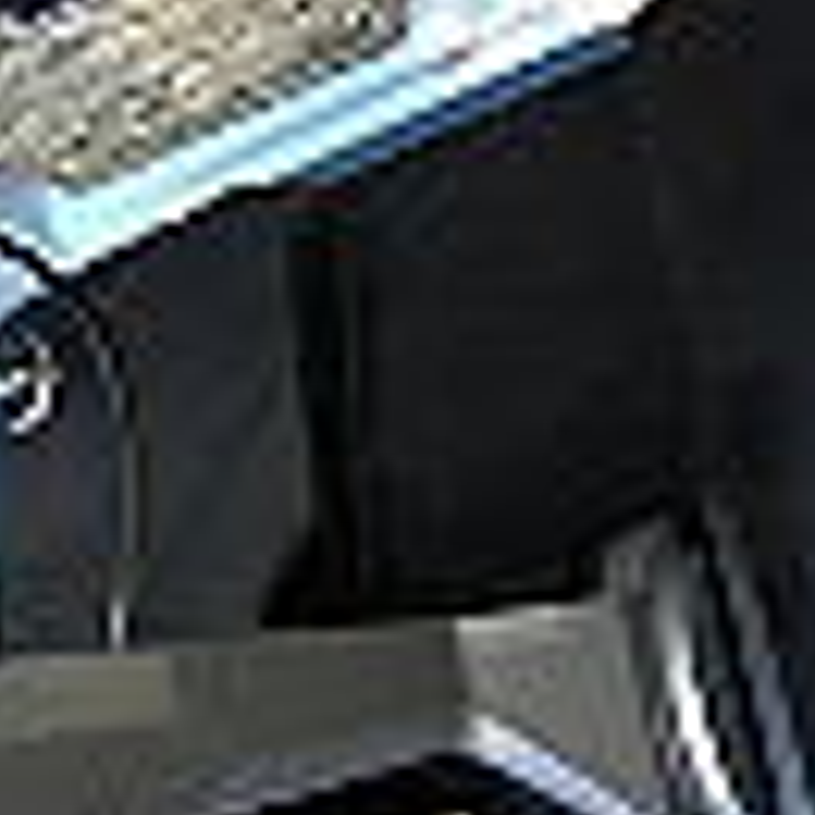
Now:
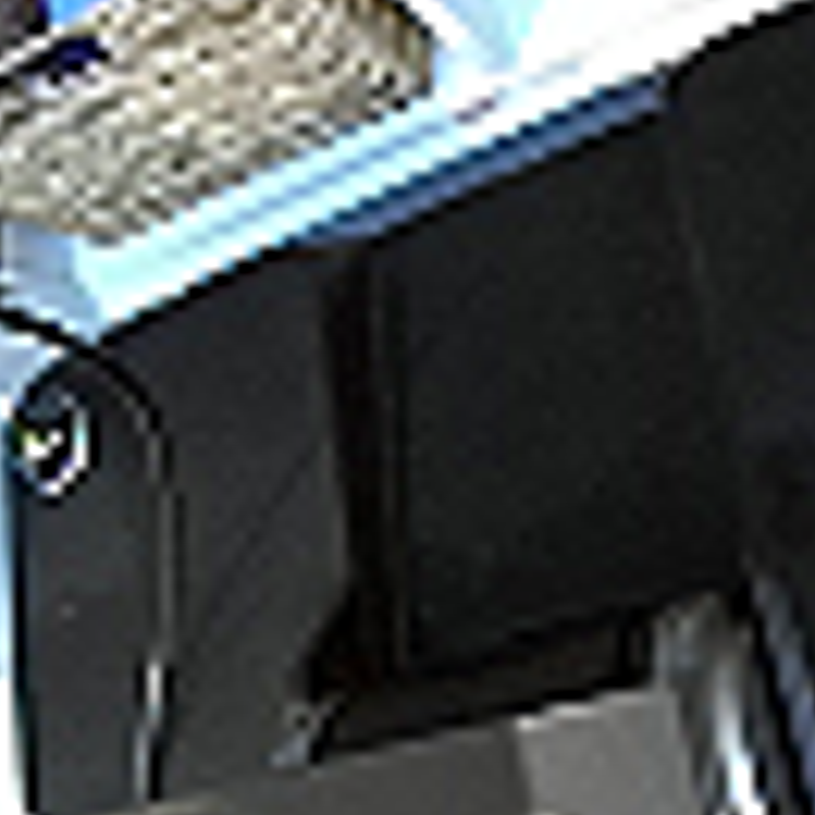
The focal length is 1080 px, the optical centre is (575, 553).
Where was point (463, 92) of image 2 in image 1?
[436, 42]
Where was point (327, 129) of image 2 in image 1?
[298, 80]
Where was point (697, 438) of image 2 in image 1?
[659, 376]
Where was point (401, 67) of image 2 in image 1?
[375, 11]
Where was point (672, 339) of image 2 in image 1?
[636, 279]
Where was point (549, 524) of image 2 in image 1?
[512, 462]
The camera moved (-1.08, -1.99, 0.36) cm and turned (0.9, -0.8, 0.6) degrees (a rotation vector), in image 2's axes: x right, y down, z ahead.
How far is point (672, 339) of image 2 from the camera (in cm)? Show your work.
Same point in image 1: (636, 279)
Lens distortion: small
Without the rotation = (636, 279) rotated by (-0.9, 0.8, -0.6) degrees = (648, 296)
Disparity in y = 296 - 339 = -43 px
Pixels from centre = 296 - 553 = -257 px
Depth = (focal length * move down - pixels from centre * move ahead) / disparity = (1080 * (-1.99) - (-257) * 0.36) / (-43) = (-2149.2 - (-92.52)) / (-43) = -2056.68 / (-43) = 47.8 cm
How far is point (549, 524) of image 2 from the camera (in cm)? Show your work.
Same point in image 1: (512, 462)
Lens distortion: small
Without the rotation = (512, 462) rotated by (-0.9, 0.8, -0.6) degrees = (526, 480)
Disparity in y = 480 - 524 = -44 px
Pixels from centre = 480 - 553 = -73 px
Depth = (focal length * move down - pixels from centre * move ahead) / disparity = (1080 * (-1.99) - (-73) * 0.36) / (-44) = (-2149.2 - (-26.28)) / (-44) = -2122.92 / (-44) = 48.2 cm
